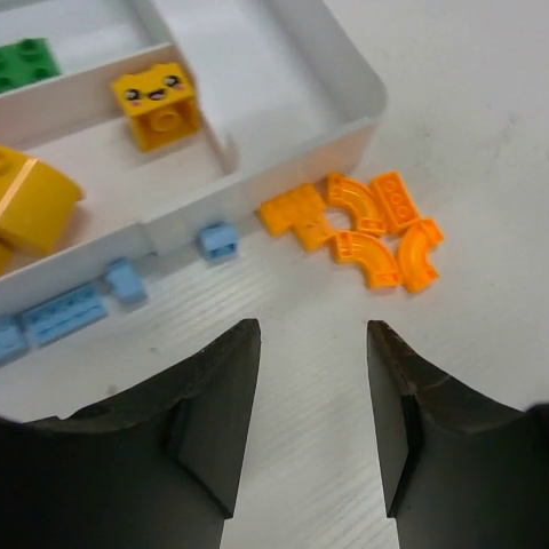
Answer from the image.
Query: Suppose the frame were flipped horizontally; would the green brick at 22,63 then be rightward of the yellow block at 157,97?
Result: yes
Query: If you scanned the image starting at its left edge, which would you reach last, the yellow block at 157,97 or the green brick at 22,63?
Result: the yellow block
